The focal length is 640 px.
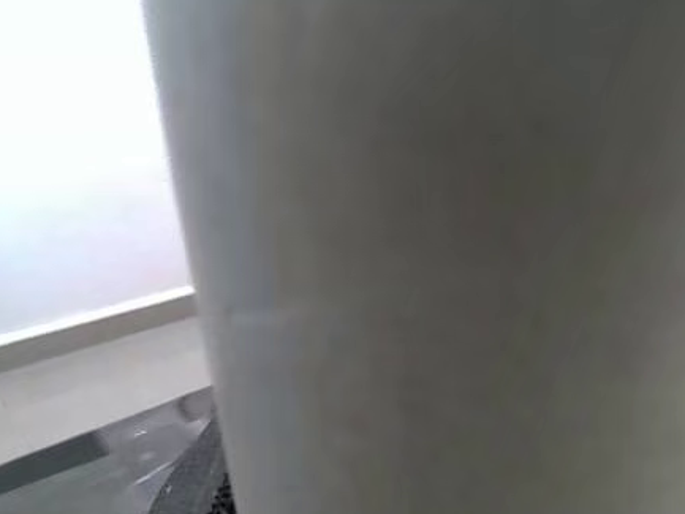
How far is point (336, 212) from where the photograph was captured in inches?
2.02

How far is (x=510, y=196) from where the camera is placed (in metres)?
0.047

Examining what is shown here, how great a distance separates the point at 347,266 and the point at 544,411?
0.021 m

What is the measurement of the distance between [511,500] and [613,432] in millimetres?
11

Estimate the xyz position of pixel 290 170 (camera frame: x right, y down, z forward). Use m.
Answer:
(-0.004, -0.007, 0.052)

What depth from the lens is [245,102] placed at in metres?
0.051

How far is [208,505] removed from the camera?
6.7 centimetres

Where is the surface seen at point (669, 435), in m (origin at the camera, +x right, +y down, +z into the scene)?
(0.028, 0.015, 0.053)

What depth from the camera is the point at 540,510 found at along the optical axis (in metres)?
0.056

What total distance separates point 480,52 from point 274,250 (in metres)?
0.023

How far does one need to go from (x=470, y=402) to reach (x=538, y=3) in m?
0.031

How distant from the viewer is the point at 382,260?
5.1 cm

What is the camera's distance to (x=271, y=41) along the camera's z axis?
4.8 cm

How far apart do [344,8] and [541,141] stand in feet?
0.055

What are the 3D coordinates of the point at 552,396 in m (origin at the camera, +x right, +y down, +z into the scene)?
(0.018, 0.012, 0.052)

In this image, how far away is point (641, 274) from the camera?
1.89 inches

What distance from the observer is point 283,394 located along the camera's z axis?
2.34 inches
